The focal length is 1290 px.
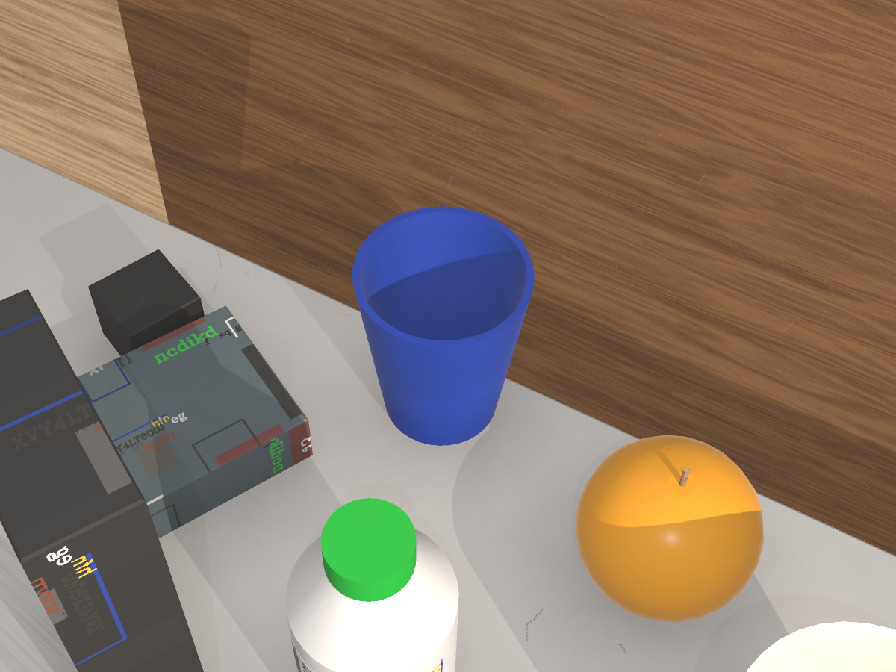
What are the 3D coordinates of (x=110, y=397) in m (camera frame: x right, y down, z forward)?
(-0.146, 0.027, 0.558)

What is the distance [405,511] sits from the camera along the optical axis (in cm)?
56.1

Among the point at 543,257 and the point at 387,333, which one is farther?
the point at 543,257

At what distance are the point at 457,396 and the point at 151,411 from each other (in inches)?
5.18

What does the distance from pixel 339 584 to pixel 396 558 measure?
0.065ft

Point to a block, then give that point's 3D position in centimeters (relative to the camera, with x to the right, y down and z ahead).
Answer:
[144,302], at (-13.6, -1.5, 58.1)

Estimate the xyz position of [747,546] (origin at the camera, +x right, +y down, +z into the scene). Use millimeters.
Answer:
(114, 80, 494)

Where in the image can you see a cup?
[442, 299]

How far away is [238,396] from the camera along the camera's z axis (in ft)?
1.84

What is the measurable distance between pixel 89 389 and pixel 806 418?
529 millimetres

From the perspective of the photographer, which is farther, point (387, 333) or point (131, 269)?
point (131, 269)

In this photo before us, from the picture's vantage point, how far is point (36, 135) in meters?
1.75

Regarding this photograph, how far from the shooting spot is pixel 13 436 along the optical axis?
14.28 inches

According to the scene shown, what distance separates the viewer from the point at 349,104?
90.4 cm

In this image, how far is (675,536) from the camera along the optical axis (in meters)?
0.48

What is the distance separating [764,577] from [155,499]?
0.839 ft

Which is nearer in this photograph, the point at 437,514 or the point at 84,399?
the point at 84,399

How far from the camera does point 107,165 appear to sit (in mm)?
1716

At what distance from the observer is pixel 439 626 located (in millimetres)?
427
